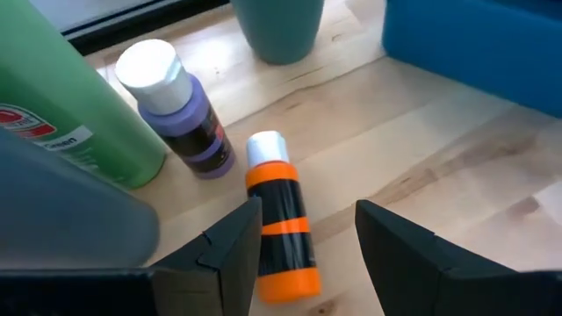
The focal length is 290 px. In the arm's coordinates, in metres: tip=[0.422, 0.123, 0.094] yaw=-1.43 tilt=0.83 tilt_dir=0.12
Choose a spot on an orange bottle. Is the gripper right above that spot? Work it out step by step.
Orange bottle: at (281, 230)
Where the gripper would land: (301, 237)
Error right in the picture ≈ -0.010 m
Error up in the picture ≈ 0.003 m
Picture right, in the arm's axes = (cos(yaw), sin(yaw)) = (cos(-1.43), sin(-1.43)) = (0.140, -0.990)
Picture up, in the arm's axes = (-sin(yaw), cos(yaw)) = (0.990, 0.140)
Move = error right · picture right + error up · picture up = -0.010 · (0.140, -0.990) + 0.003 · (0.990, 0.140) = (0.002, 0.010) m
New position = tip + move = (0.422, 0.123) + (0.002, 0.010) = (0.424, 0.133) m
Distance to move = √(0.002² + 0.010²) = 0.010 m
Lined up (within 0.02 m)? 0.010 < 0.02, so yes
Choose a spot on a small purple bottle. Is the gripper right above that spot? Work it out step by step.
Small purple bottle: at (180, 109)
Where the gripper would land: (301, 237)
Error right in the picture ≈ -0.059 m
Error up in the picture ≈ 0.050 m
Picture right, in the arm's axes = (cos(yaw), sin(yaw)) = (cos(-1.43), sin(-1.43)) = (0.140, -0.990)
Picture up, in the arm's axes = (-sin(yaw), cos(yaw)) = (0.990, 0.140)
Move = error right · picture right + error up · picture up = -0.059 · (0.140, -0.990) + 0.050 · (0.990, 0.140) = (0.041, 0.065) m
New position = tip + move = (0.422, 0.123) + (0.041, 0.065) = (0.463, 0.188) m
Distance to move = √(0.041² + 0.065²) = 0.077 m
Lined up (within 0.02 m)? 0.077 ≥ 0.02, so no
